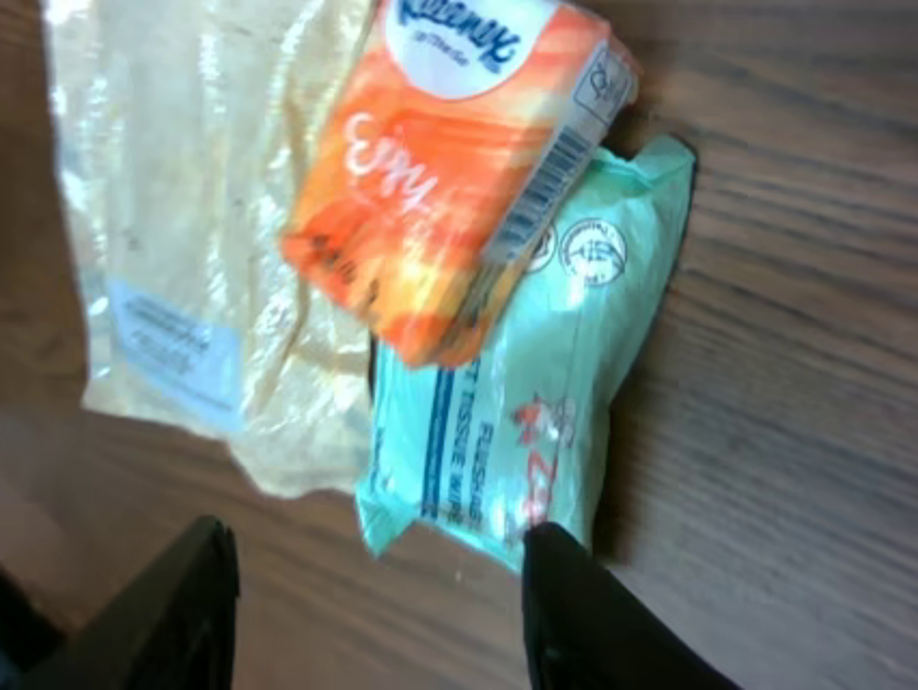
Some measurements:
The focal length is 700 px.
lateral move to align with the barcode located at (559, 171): 31 mm right
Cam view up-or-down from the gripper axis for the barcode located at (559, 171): up
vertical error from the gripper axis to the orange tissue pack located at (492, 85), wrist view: 53 mm up
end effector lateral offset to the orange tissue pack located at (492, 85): 18 mm right
